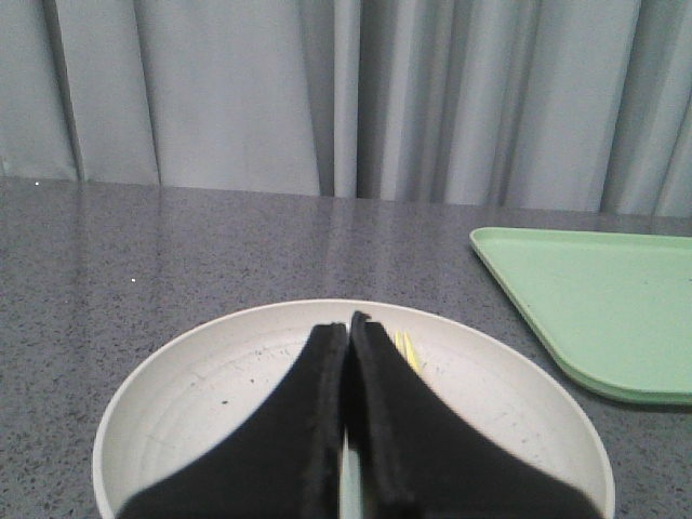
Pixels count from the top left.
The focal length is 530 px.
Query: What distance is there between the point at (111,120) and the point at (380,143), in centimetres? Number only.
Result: 31.6
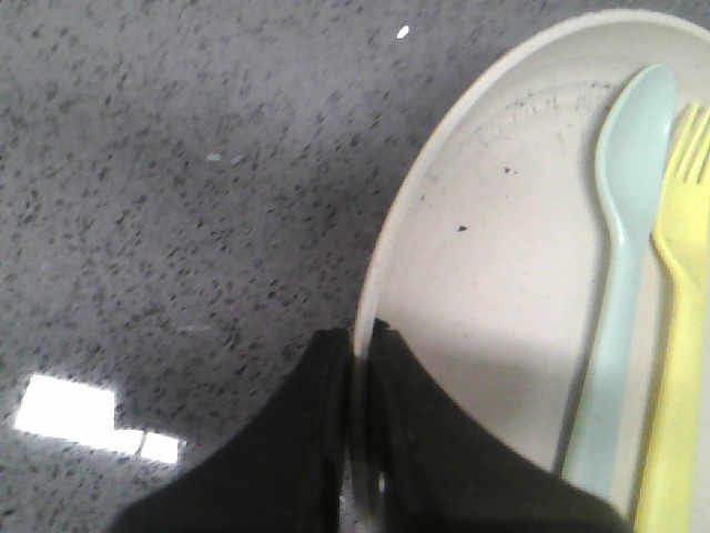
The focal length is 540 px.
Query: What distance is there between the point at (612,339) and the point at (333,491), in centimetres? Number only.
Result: 12.7
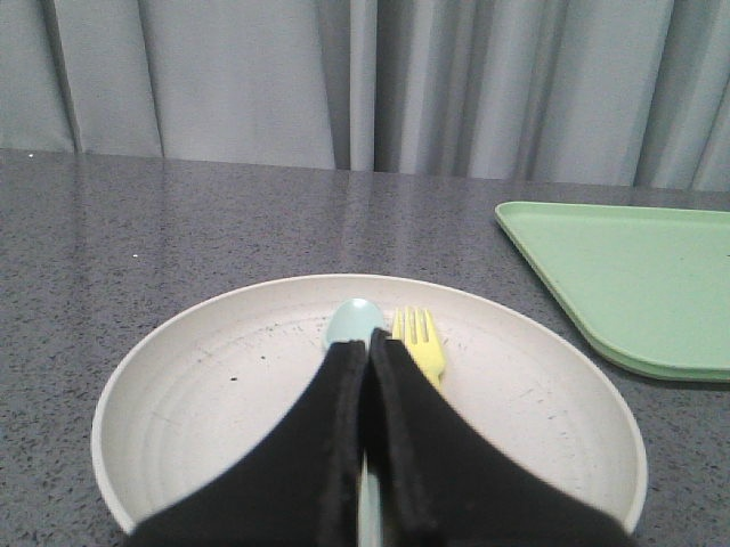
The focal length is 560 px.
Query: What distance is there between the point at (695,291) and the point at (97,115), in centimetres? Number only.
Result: 58.9
